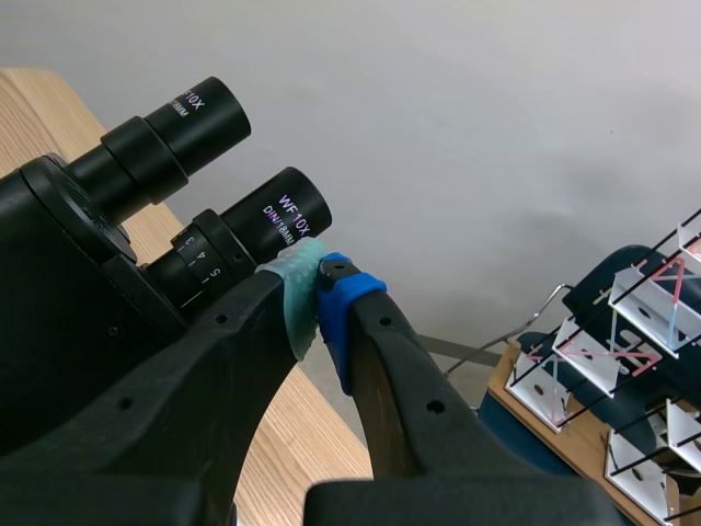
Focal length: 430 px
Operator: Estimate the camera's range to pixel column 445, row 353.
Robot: I'd say 168.9 cm.
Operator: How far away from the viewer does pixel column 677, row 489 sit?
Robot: Roughly 119.7 cm from the viewpoint.
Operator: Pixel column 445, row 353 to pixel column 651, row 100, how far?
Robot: My estimate is 106.8 cm.
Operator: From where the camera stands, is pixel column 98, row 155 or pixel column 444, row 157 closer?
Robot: Going with pixel column 98, row 155.
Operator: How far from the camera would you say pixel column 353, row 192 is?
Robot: 125.0 cm, roughly.
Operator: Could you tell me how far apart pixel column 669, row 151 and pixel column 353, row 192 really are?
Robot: Around 85.1 cm, point to point.
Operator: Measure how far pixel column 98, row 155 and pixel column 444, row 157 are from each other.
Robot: About 108.4 cm, straight-line.
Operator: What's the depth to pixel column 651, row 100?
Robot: About 103.7 cm.
